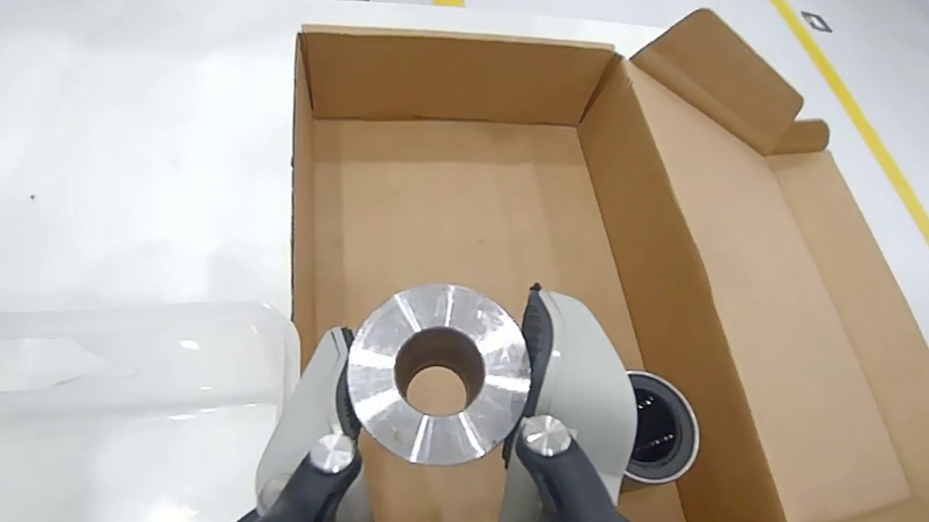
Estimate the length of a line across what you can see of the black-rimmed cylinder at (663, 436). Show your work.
Actual size ≈ 4.7 cm
Opposite edges: (662, 484), (665, 382)
Size in pixels = √((665 − 662)² + (484 − 382)²) = 102 px
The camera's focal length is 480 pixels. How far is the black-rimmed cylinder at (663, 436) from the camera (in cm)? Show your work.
Depth = focal length × actual size ÷ size in pixels = 480 × 4.7 ÷ 102 = 22.1 cm
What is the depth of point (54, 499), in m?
0.23
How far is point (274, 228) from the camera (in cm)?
30.7
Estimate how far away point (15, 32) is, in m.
0.34
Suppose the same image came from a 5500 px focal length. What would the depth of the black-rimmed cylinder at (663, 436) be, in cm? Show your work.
Depth = focal length × actual size ÷ size in pixels = 5500 × 4.7 ÷ 102 = 253.4 cm
